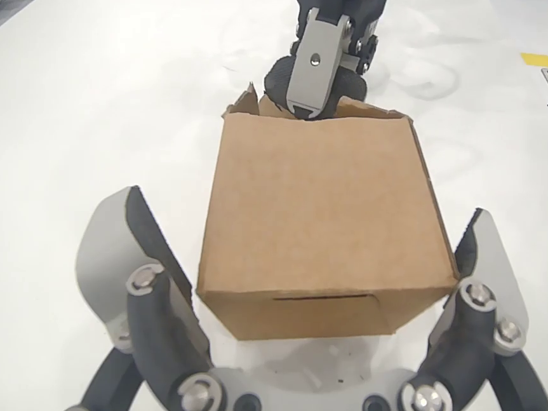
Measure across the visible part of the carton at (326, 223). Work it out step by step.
Actual span: about 8.0 cm
Edge pixels: (208, 210), (447, 237)
Span in the image = sqrt((447 - 208)^2 + (237 - 210)^2) = 241 px
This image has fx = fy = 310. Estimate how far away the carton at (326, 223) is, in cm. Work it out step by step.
Depth = focal length * actual span / span in the image = 310 * 8.0 / 241 = 10.3 cm
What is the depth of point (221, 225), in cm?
9.9
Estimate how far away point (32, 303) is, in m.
0.158
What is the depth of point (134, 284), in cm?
7.5
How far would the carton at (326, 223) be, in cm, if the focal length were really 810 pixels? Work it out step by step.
Depth = focal length * actual span / span in the image = 810 * 8.0 / 241 = 26.9 cm
